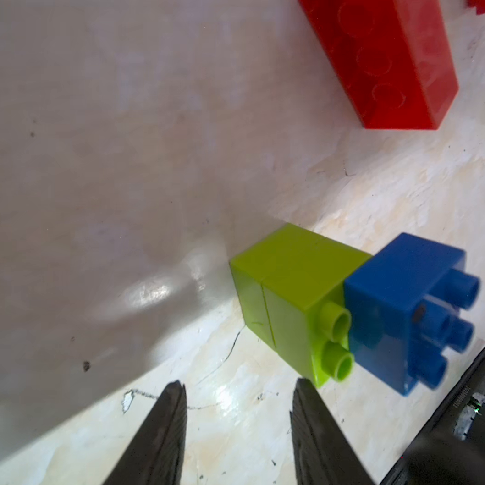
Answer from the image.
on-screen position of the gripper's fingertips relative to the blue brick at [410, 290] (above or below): below
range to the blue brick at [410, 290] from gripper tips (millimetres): 60
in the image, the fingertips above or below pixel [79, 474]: above
